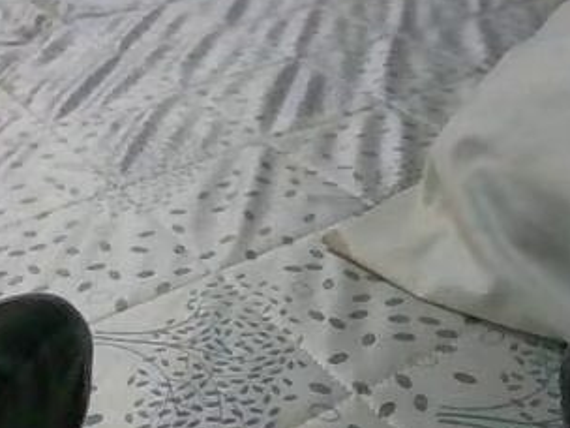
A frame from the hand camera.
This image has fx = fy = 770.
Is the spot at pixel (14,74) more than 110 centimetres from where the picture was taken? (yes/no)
No
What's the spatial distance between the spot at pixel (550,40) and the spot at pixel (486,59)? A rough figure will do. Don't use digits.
Twenty-seven centimetres
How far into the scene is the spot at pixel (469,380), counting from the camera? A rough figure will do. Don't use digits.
Twenty-nine centimetres
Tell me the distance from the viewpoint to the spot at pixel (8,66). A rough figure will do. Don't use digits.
Fifty-nine centimetres
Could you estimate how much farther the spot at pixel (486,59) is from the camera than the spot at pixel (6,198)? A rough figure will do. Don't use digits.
Sixteen centimetres
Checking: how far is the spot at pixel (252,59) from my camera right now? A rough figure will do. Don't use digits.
Fifty-nine centimetres
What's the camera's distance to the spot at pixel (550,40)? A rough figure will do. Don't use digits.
Thirty-two centimetres
